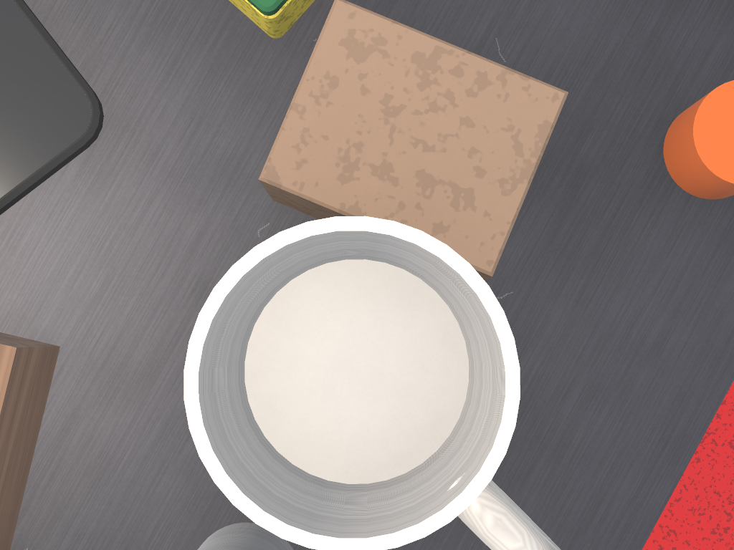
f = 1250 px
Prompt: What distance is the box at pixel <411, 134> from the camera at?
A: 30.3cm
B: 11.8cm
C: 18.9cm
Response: A

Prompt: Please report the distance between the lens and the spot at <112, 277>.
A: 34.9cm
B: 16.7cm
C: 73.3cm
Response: A

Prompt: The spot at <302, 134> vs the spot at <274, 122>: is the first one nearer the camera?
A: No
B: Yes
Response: B

